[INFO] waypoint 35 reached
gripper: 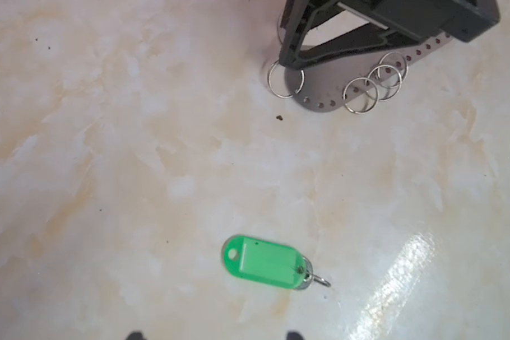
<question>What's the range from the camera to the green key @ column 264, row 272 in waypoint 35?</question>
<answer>~217 mm</answer>
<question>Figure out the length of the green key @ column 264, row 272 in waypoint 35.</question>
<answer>~55 mm</answer>
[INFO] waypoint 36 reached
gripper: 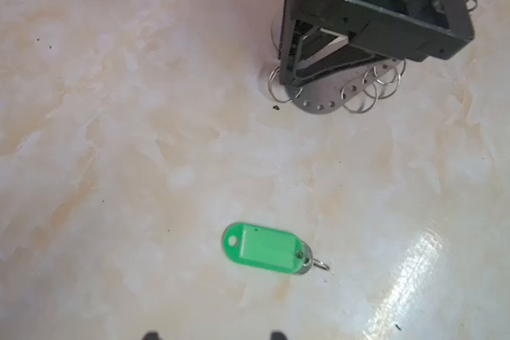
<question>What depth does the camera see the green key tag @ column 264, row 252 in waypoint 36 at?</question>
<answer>~222 mm</answer>
